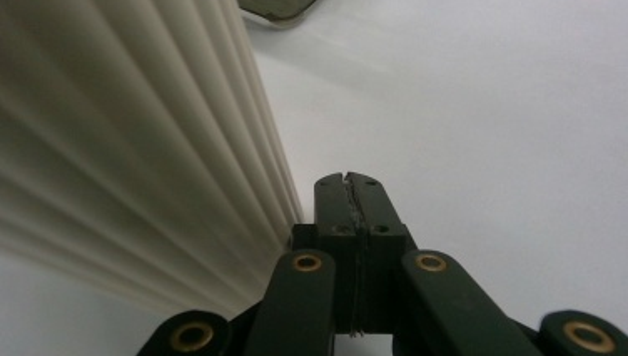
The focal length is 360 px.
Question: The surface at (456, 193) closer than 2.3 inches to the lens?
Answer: no

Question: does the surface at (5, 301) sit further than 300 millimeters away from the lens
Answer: no

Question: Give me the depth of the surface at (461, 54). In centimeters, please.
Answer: roughly 15.5 centimeters

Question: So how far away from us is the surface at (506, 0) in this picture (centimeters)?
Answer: roughly 16.9 centimeters

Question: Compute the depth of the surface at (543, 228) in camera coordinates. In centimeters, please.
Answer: roughly 11.4 centimeters

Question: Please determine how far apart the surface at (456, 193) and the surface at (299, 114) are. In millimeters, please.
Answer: roughly 68 millimeters

